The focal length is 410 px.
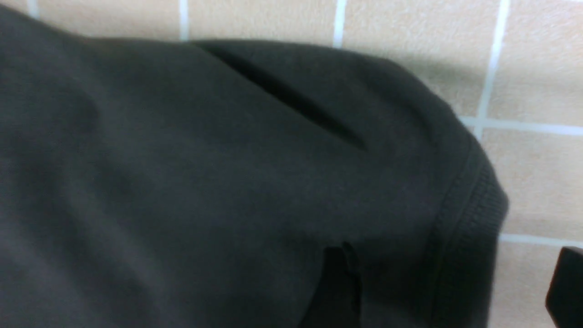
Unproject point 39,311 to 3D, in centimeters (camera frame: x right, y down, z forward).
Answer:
(-10.3, 5.5, 16.4)

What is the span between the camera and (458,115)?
13.4cm

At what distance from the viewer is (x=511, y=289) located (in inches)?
5.96

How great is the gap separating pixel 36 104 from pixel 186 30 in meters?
0.059

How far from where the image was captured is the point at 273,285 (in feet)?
0.504

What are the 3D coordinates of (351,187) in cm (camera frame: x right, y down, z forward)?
(1.7, 0.5, 13.7)

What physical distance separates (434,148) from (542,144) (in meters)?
0.035

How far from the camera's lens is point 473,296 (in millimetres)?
149

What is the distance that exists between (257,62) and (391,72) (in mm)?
43

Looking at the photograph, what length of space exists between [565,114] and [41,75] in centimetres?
17.1

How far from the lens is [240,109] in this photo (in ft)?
0.440

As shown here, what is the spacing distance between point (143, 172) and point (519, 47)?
12.8cm

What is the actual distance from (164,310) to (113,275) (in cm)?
2.3

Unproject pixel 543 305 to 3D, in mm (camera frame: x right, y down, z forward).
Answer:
(89, 49, 152)

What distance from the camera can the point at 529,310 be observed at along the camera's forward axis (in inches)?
6.04

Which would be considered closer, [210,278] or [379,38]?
[379,38]

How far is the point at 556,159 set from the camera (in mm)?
136

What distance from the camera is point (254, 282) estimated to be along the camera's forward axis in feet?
0.505

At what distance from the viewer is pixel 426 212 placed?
139 millimetres
